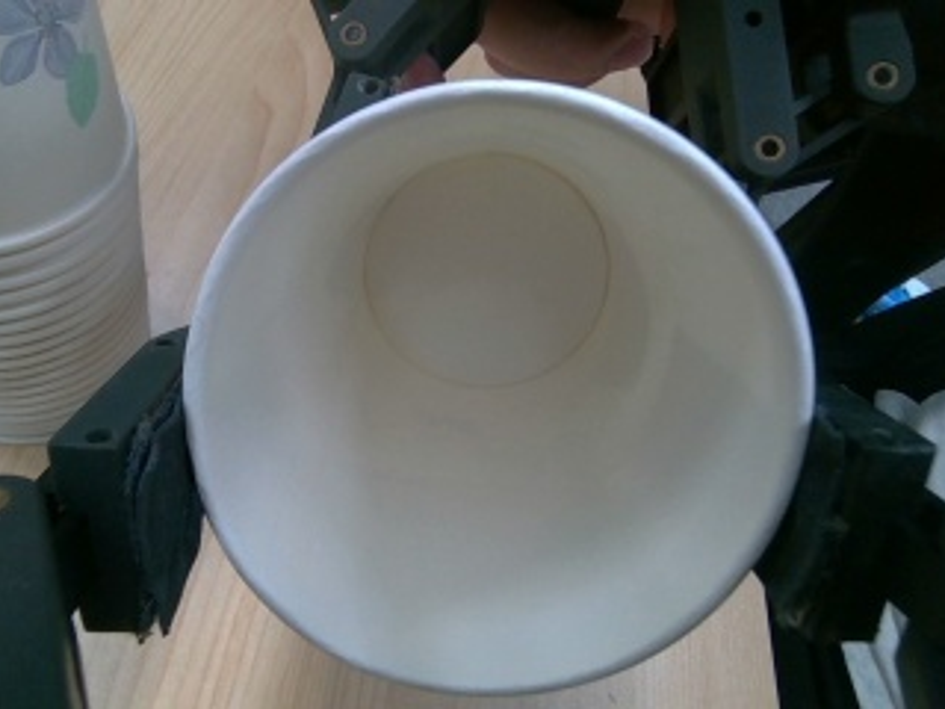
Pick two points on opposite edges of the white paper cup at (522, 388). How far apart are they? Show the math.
Real size ≈ 7.2 cm
Edges: (187, 388), (810, 388)
Apparent size = 810 - 187 = 623 px
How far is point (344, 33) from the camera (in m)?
0.122
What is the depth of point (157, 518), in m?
0.076
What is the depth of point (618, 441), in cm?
10.0
